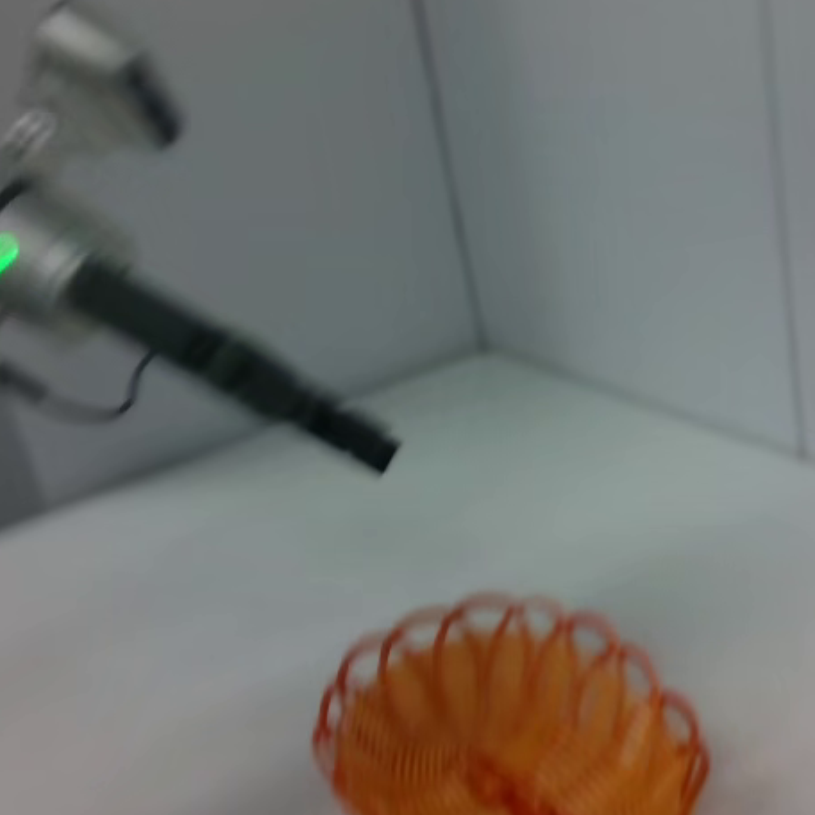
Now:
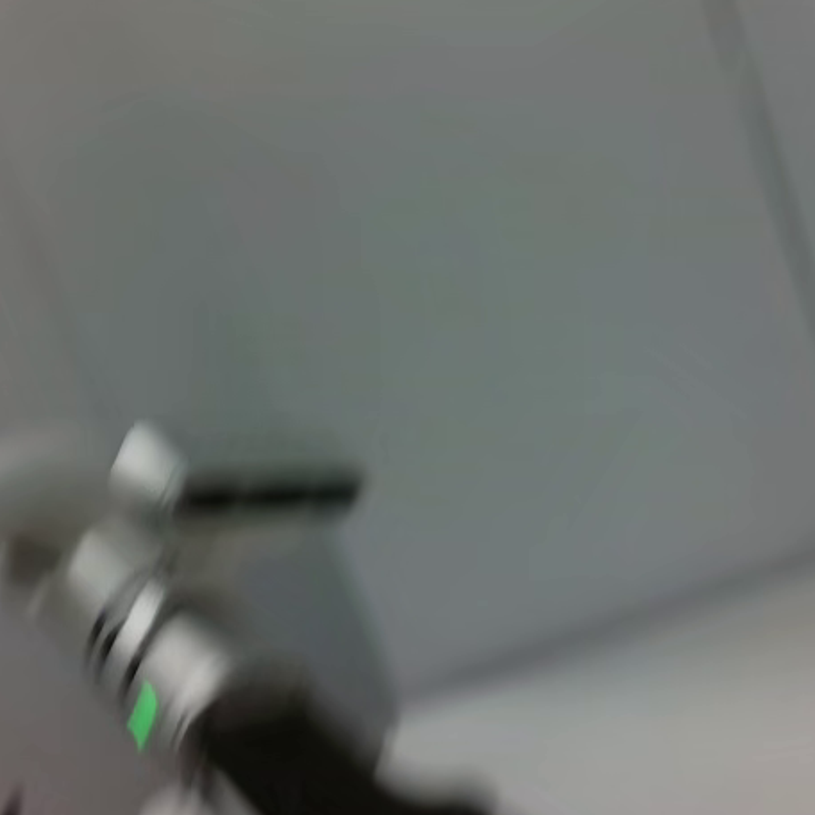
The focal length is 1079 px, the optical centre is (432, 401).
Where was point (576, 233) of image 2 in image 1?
[227, 59]
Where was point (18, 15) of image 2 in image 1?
out of view
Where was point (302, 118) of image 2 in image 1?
out of view
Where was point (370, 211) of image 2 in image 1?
[20, 16]
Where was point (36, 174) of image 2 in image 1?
out of view
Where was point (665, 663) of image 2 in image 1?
[297, 450]
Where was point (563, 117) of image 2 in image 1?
out of view
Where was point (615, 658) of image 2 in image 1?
[255, 449]
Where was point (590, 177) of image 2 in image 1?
[241, 7]
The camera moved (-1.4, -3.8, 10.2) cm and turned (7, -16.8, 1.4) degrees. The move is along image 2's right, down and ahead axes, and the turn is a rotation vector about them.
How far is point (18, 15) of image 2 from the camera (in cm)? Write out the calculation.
Same point in image 1: out of view, so can't triangulate
Estimated depth ≈ 79.2 cm
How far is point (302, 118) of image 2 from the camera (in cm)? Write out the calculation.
Same point in image 1: out of view, so can't triangulate
Estimated depth ≈ 81.4 cm
